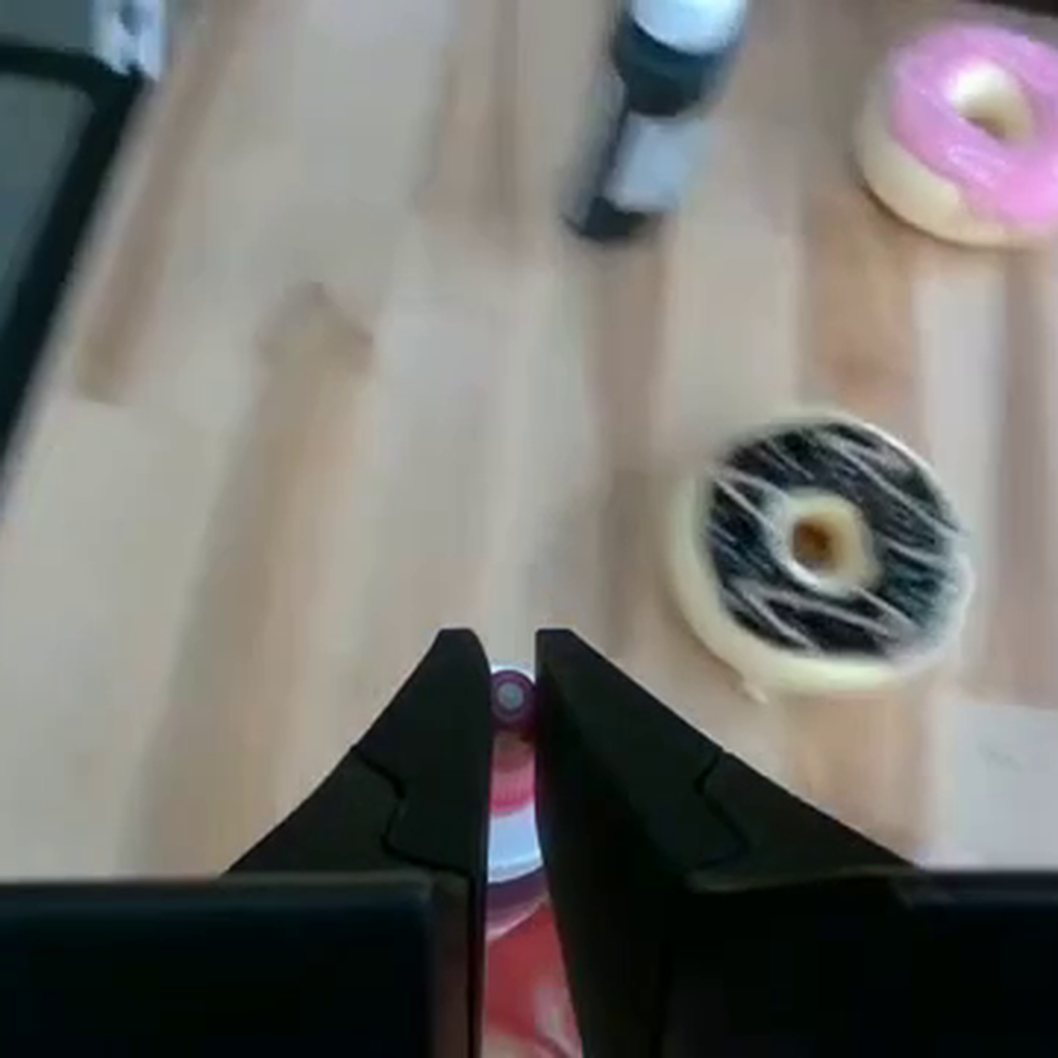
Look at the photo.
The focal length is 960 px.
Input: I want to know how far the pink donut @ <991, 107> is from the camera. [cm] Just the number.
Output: 32.1
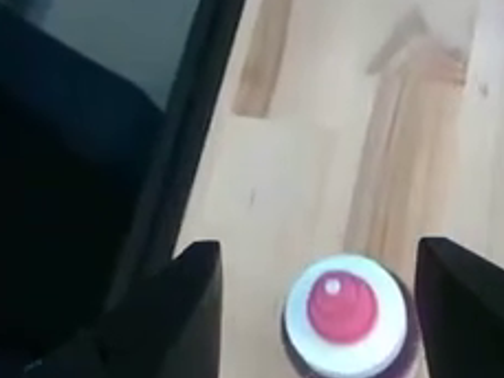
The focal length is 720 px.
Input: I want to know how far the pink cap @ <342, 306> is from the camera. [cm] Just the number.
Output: 15.3
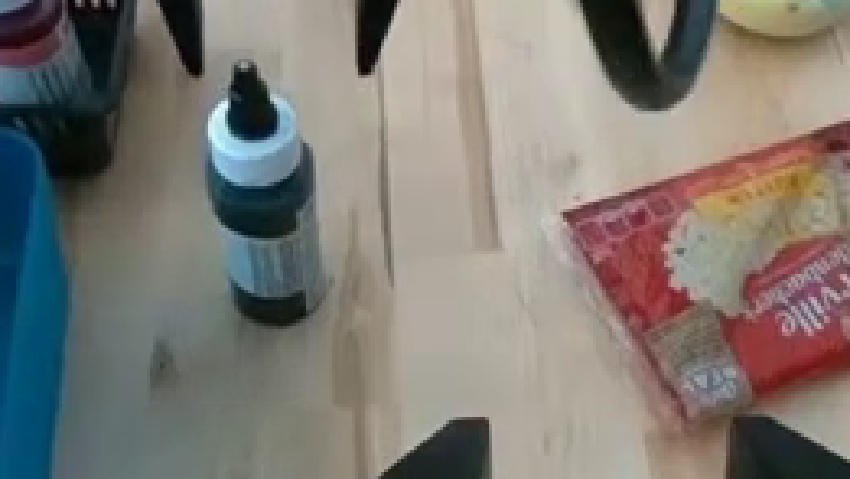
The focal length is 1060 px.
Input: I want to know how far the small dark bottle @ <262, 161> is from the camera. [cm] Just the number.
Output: 31.8
